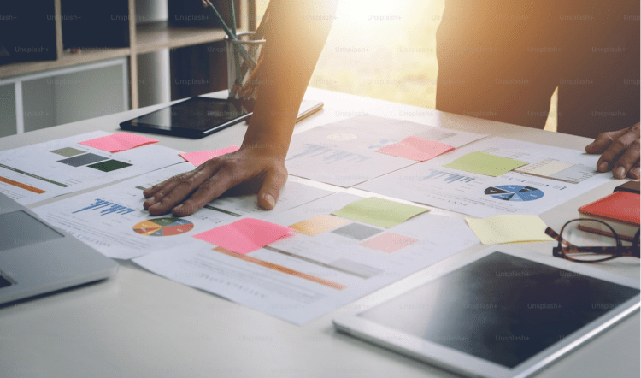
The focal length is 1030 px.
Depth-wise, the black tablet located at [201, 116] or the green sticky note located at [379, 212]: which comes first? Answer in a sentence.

Looking at the black tablet located at [201, 116] and the green sticky note located at [379, 212], the camera sits closer to the green sticky note.

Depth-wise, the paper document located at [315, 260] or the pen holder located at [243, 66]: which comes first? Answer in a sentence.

Looking at the paper document located at [315, 260] and the pen holder located at [243, 66], the camera sits closer to the paper document.

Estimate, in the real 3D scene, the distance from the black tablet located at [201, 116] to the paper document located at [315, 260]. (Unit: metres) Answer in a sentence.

The real-world distance between the black tablet located at [201, 116] and the paper document located at [315, 260] is approximately 0.530 m.

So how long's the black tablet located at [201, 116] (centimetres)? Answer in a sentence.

From one end to the other, the black tablet located at [201, 116] is roughly 28.0 cm.

